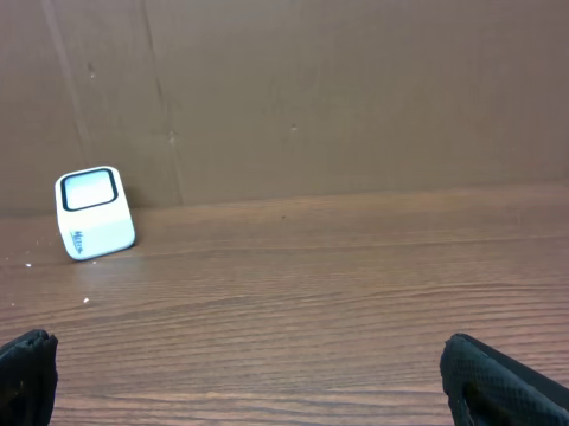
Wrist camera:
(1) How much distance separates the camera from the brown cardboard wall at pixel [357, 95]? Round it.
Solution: roughly 56 cm
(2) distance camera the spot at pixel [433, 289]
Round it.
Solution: roughly 40 cm
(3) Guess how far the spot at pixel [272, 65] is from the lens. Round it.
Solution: roughly 54 cm
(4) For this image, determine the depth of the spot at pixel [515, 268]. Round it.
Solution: roughly 42 cm
